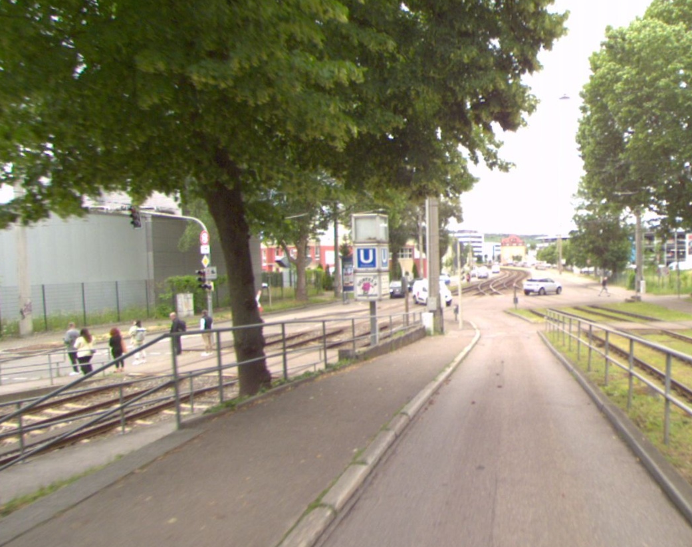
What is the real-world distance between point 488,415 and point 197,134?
485 centimetres

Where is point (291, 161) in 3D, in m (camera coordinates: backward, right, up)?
(-10.49, -0.73, 1.81)

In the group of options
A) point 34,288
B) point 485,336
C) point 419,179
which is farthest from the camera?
point 34,288

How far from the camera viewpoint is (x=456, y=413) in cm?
811

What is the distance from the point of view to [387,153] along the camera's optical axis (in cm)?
919

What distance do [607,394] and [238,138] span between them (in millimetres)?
6199

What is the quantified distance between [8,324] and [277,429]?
34.3 meters

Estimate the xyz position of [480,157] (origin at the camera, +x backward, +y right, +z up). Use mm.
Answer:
(-9099, 2098, 1785)

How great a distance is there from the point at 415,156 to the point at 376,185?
77.2 inches

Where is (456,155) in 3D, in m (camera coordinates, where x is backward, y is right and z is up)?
(-10.76, 2.05, 2.12)

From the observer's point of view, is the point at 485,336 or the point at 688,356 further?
the point at 485,336

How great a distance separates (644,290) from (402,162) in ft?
161

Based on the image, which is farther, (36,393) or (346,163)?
(36,393)

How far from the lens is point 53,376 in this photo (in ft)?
78.5

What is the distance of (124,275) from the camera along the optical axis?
47.2m

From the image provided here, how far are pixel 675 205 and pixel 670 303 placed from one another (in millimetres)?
7080

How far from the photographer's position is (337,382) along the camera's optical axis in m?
11.0

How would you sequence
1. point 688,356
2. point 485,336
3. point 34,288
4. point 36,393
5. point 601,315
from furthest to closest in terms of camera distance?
point 34,288
point 601,315
point 485,336
point 36,393
point 688,356

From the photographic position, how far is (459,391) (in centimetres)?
1007

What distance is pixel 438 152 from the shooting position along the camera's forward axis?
31.7 feet

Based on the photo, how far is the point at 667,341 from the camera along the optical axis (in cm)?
2102

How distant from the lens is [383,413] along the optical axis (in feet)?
25.7
